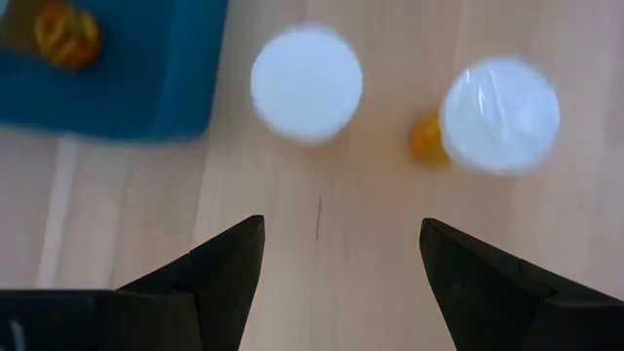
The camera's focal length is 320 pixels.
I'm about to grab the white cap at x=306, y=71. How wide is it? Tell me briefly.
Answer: Side to side, the width of the white cap at x=306, y=71 is about 44mm.
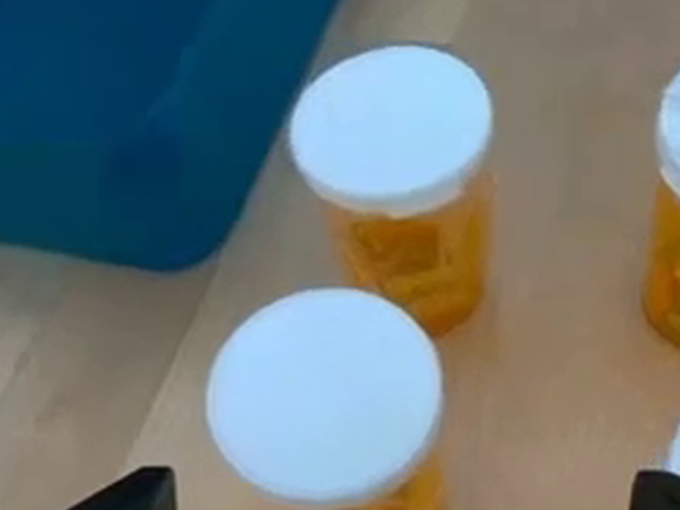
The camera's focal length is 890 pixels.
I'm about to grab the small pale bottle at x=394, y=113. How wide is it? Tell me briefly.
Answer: Side to side, the width of the small pale bottle at x=394, y=113 is about 38mm.
